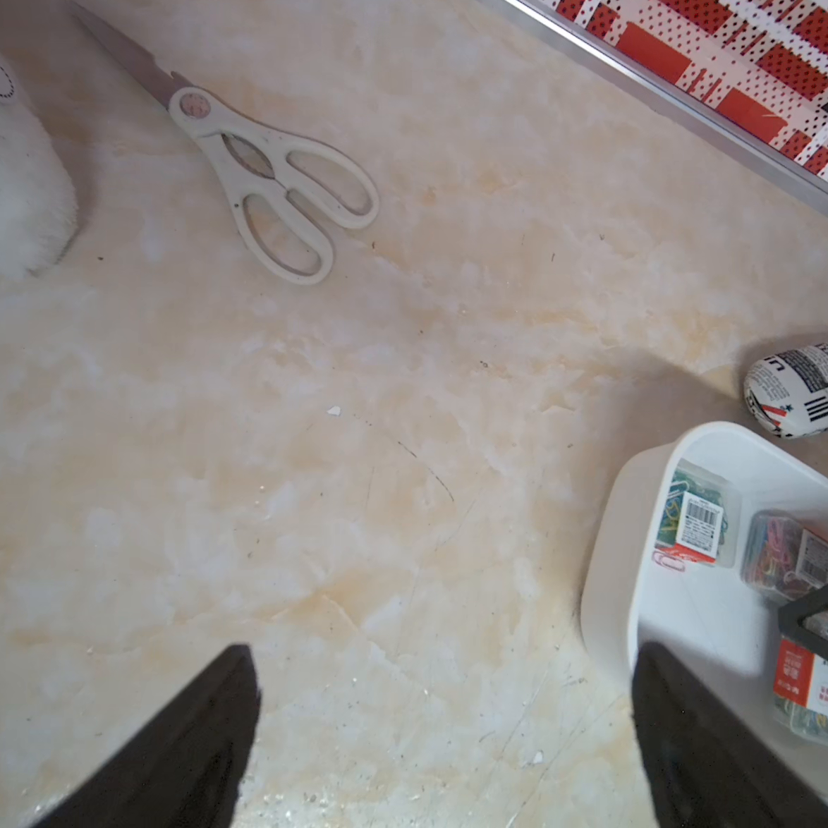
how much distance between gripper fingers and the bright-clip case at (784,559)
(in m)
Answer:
Estimated at 0.342 m.
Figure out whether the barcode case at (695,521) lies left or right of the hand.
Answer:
The answer is right.
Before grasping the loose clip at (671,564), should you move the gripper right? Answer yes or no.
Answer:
yes
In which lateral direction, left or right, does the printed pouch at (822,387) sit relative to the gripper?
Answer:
right
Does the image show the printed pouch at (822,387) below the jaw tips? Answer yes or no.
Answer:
No.
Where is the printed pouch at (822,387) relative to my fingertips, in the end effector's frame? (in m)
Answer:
The hand-frame displacement from the fingertips to the printed pouch at (822,387) is 0.280 m to the right, 0.062 m down and 0.253 m forward.
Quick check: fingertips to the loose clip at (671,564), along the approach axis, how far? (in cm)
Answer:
Roughly 17.8 cm.
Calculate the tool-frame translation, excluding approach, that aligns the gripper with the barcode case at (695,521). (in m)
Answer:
In the tool frame, pointing the fingers straight at the barcode case at (695,521) calls for a shift of 0.162 m to the right and 0.115 m down.
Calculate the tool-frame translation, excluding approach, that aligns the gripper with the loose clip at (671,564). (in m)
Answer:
To center the loose clip at (671,564) on the tool axis, the gripper moves 0.155 m to the right and 0.150 m down.
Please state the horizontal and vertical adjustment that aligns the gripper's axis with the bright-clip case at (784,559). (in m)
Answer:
It's 0.240 m to the right and 0.156 m down in the gripper's frame.
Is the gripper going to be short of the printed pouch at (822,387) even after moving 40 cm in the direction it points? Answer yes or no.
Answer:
no
